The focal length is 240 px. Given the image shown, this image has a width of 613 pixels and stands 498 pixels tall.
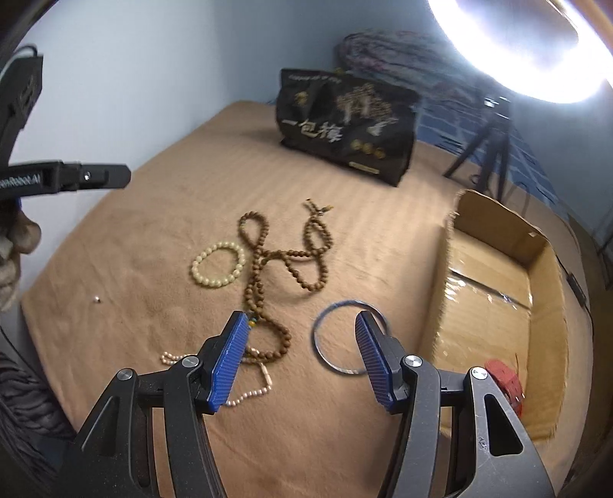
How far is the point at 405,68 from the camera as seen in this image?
0.69 metres

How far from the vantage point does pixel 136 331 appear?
7.94 inches

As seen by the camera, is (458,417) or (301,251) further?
(301,251)

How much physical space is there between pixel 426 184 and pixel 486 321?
237 mm

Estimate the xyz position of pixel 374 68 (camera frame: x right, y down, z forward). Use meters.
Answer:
(0.317, -0.818, 0.758)

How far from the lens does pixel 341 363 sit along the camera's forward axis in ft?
0.60

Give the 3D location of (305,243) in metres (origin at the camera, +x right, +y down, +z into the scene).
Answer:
(0.005, -0.013, 0.264)

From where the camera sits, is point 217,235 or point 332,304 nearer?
point 332,304

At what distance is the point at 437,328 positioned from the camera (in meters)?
0.14

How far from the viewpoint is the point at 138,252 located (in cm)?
26.3

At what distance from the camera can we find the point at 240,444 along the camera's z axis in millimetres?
143

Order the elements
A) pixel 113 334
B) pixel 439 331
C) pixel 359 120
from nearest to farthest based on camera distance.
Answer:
pixel 439 331, pixel 113 334, pixel 359 120

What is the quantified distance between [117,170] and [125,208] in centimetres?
26.2

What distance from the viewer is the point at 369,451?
0.445 ft

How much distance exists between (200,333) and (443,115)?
3.093 ft

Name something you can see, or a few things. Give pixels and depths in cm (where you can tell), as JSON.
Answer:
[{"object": "black snack bag", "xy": [345, 126], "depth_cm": 31.6}, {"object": "cardboard box", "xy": [498, 291], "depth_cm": 20.6}, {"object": "long brown wooden bead necklace", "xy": [256, 268]}, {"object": "tiny loose bead", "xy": [97, 299]}, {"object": "dark thin bangle", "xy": [345, 337]}, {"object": "cream bead bracelet", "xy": [218, 263]}]

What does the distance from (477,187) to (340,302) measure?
0.26 meters

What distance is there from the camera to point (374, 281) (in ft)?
0.76
